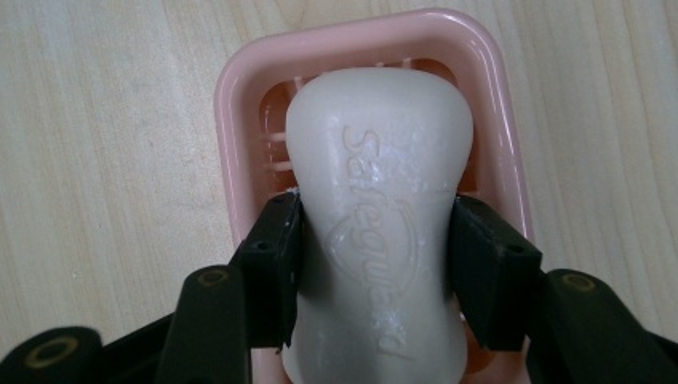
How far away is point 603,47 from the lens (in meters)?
0.128

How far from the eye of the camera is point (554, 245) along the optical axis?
0.426 ft

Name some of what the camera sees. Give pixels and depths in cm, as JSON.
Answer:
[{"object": "pink soap dish", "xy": [240, 104], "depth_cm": 10.0}]

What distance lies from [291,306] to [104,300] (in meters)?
0.104

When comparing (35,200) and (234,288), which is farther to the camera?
(35,200)

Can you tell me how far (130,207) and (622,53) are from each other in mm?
195

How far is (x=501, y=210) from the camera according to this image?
0.330 feet

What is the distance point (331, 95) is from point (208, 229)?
8.4 cm

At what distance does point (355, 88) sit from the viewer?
2.89 inches

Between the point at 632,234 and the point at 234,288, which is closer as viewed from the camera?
the point at 234,288

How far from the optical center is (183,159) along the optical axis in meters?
0.134

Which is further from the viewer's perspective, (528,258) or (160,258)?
(160,258)

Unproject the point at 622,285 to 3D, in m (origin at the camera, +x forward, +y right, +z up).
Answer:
(0.129, 0.107, -0.035)

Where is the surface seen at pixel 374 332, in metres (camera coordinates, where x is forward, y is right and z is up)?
(0.070, 0.007, -0.028)

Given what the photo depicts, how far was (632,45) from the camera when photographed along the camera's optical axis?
128 mm

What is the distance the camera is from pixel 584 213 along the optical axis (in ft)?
0.424

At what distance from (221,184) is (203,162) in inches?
0.43

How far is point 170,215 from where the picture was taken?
5.28 inches
